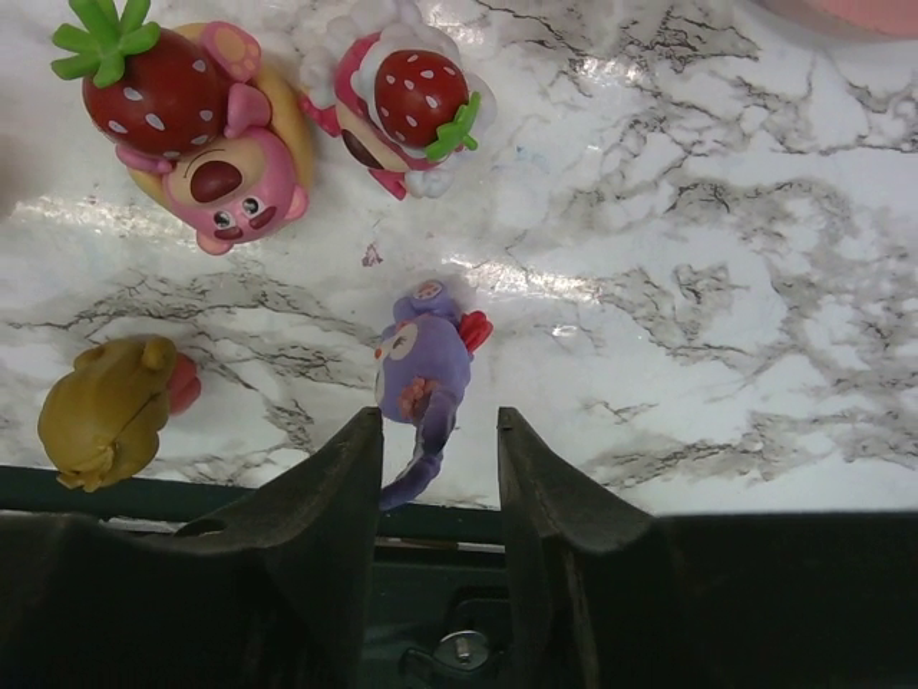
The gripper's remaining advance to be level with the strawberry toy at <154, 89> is 4.5 cm.
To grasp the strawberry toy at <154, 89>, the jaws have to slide left.
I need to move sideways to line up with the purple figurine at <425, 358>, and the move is 0.5 cm to the left.
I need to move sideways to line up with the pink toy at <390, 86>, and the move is 0.9 cm to the left.
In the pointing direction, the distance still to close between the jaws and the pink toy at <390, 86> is 4.0 cm.
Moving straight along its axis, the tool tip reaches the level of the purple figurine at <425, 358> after 2.2 cm.
